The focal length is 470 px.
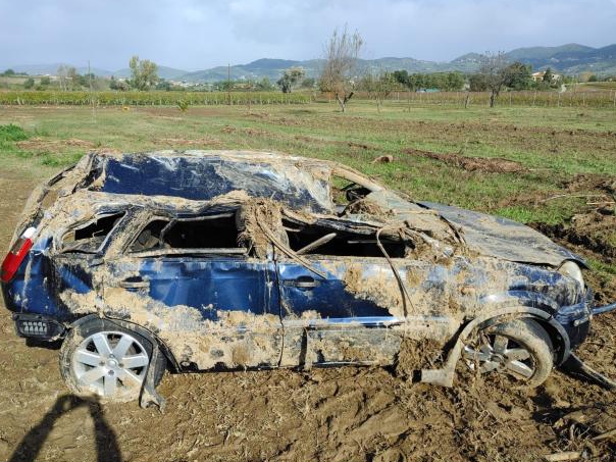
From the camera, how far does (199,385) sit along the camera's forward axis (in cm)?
402

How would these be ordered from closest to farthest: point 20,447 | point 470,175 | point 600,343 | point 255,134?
point 20,447, point 600,343, point 470,175, point 255,134

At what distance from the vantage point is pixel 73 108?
154ft

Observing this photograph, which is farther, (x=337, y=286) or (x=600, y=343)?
(x=600, y=343)

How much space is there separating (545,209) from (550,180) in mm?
3052

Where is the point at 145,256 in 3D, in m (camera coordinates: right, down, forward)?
(-1.23, 0.19, 3.60)

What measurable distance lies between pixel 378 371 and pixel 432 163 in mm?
11708

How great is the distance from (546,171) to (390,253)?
10.9 meters

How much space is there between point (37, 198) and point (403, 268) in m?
3.32

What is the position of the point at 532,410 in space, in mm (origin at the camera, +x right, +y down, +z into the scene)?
(1781, 1421, 3754)

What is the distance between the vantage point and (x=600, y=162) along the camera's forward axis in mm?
14652

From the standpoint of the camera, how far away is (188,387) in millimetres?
3994

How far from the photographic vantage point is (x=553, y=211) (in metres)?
9.38

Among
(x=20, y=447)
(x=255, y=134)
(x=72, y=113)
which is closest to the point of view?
(x=20, y=447)

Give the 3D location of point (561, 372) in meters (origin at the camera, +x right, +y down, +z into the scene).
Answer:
(2.25, 1.26, 4.20)

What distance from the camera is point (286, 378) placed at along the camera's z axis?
407 cm

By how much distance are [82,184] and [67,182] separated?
0.54 feet

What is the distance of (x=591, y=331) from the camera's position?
4911 millimetres

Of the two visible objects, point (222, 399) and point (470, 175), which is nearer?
point (222, 399)

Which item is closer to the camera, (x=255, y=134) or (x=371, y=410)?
(x=371, y=410)

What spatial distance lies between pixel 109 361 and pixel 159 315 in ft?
1.86

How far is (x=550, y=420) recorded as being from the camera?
3619 mm

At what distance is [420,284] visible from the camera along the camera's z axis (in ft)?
12.1
